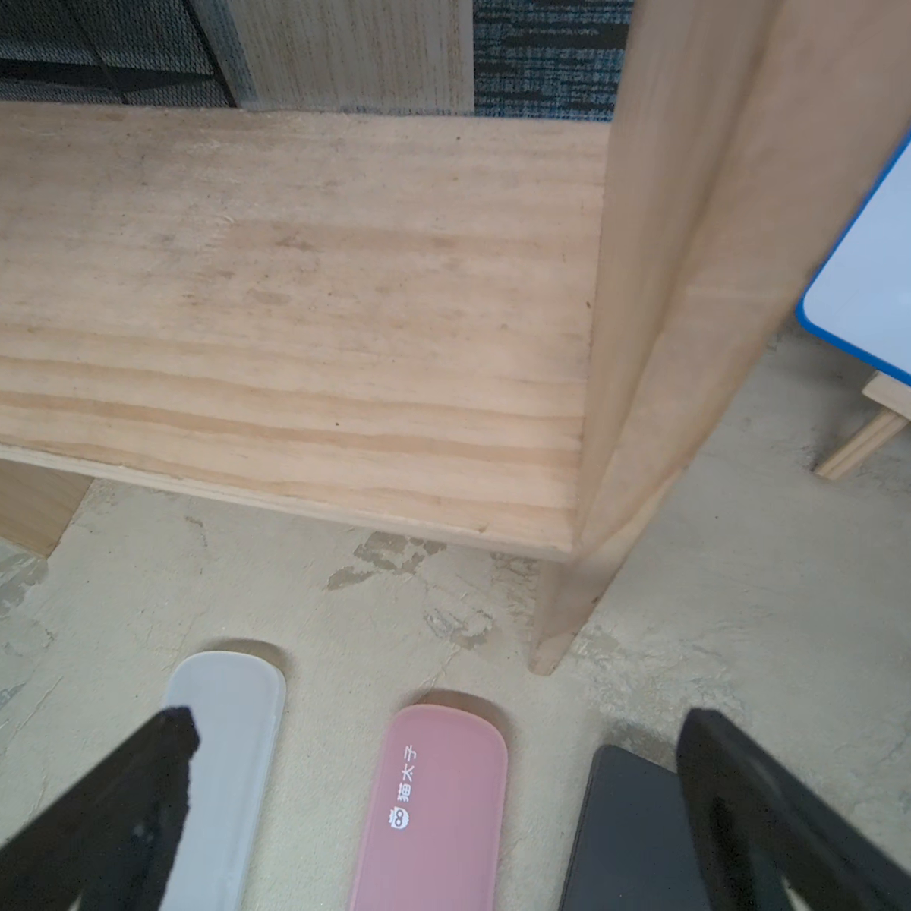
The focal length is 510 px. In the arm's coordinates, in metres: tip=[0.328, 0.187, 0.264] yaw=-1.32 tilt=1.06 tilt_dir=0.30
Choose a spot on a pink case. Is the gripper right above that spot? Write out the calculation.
Pink case: pixel (438, 792)
Going straight down, the gripper lands at: (471, 796)
Error right in the picture: about -0.019 m
Error up in the picture: about 0.002 m
Picture right, in the arm's axes = (cos(yaw), sin(yaw)) = (cos(-1.32), sin(-1.32)) = (0.248, -0.969)
Picture up, in the arm's axes = (-sin(yaw), cos(yaw)) = (0.969, 0.248)
Move = error right * picture right + error up * picture up = -0.019 * (0.248, -0.969) + 0.002 * (0.969, 0.248) = (-0.003, 0.019) m
Goal = tip + move = (0.328, 0.187) + (-0.003, 0.019) = (0.325, 0.206) m
Length of the move = sqrt((-0.003)^2 + 0.019^2) = 0.019 m
Lined up (within 0.02 m)? 0.019 < 0.02, so yes
